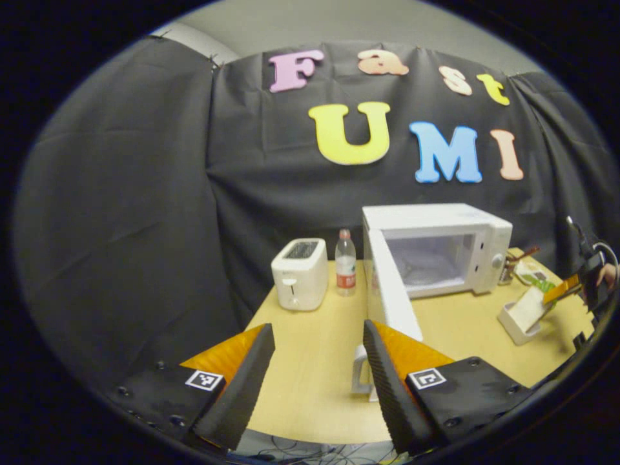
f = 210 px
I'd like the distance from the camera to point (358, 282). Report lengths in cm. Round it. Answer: 71 cm.
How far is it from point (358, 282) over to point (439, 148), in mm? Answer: 750 mm.
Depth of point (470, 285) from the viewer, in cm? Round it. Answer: 51 cm.
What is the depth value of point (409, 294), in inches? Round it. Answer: 22 in.
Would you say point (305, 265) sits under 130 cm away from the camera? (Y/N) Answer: Y.
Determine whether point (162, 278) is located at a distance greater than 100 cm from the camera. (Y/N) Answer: N.
